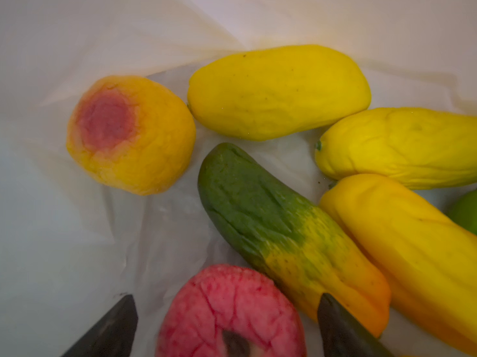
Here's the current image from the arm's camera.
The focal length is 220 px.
[INFO] TCP line-up move for the fruit seen at (279, 90): Right 3 centimetres and up 7 centimetres
[INFO] the fruit seen at (279, 90) distance to camera: 13 centimetres
